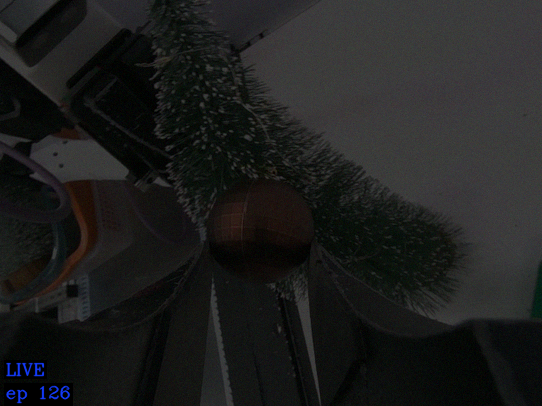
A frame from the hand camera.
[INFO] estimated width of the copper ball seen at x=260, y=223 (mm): 45
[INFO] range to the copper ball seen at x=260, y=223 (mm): 131
